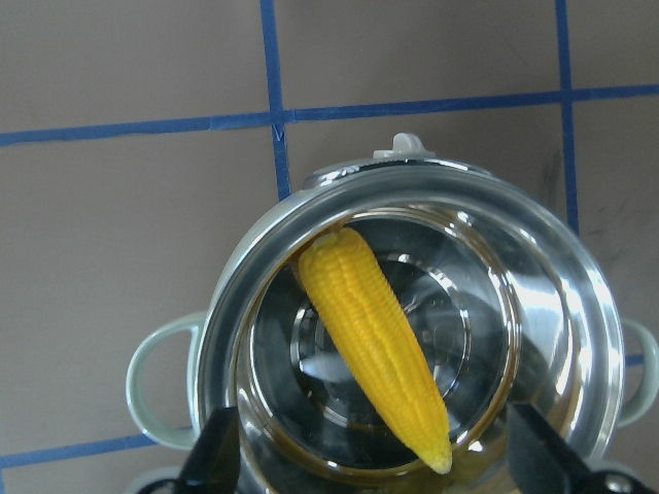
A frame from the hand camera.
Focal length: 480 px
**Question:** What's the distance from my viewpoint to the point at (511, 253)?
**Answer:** Roughly 297 millimetres from the viewpoint.

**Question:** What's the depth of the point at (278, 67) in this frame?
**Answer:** The camera is 360 millimetres from the point at (278, 67).

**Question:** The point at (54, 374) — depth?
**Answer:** The camera is 352 millimetres from the point at (54, 374).

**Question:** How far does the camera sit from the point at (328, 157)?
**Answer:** Approximately 370 millimetres.

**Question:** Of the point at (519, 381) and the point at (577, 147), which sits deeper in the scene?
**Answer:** The point at (577, 147) is more distant.

